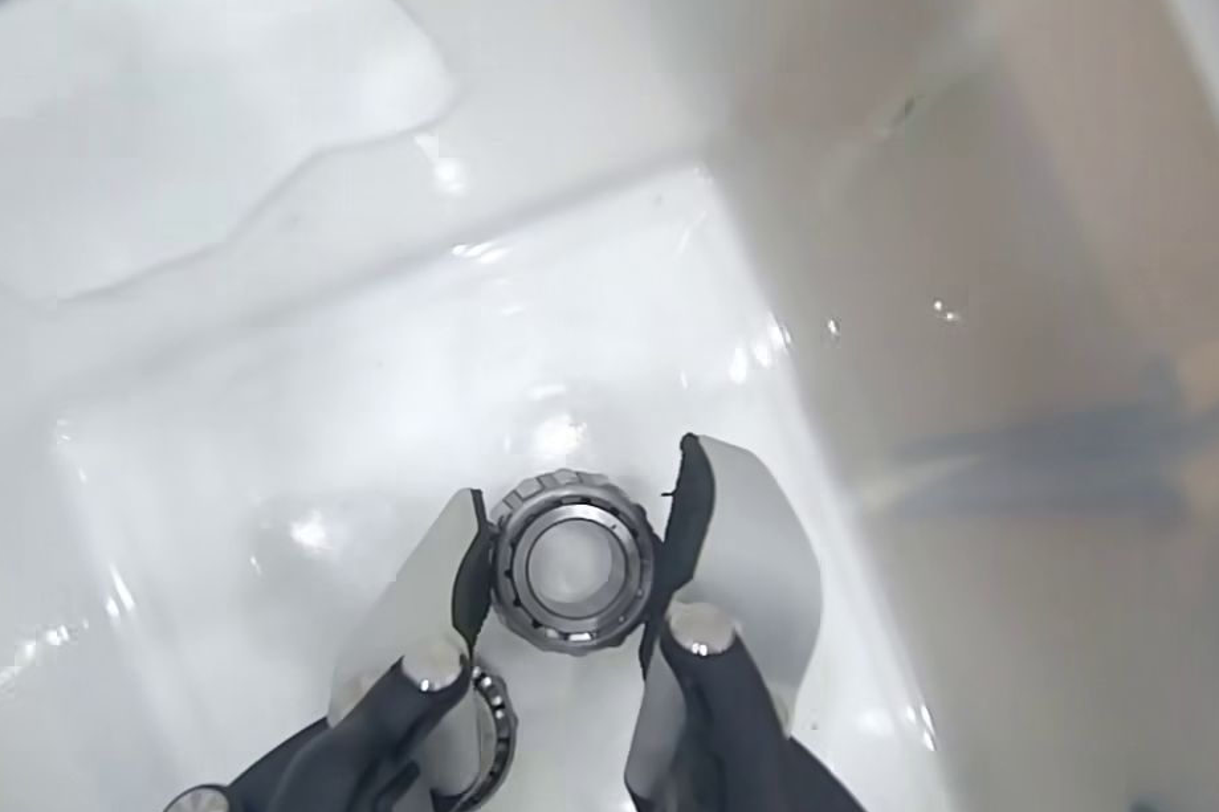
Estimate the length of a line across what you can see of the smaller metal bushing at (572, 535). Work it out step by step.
Physical size ≈ 3.4 cm
Edges: (569, 470), (578, 654)
Size in pixels = √((578 - 569)² + (654 - 470)²) = 184 px
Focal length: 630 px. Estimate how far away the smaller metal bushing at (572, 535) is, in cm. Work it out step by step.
Depth = focal length × physical size / size in pixels = 630 × 3.4 / 184 = 11.6 cm
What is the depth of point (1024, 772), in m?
0.128
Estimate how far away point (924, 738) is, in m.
0.149
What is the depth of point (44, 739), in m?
0.139
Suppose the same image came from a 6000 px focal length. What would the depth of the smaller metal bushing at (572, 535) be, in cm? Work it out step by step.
Depth = focal length × physical size / size in pixels = 6000 × 3.4 / 184 = 110.9 cm
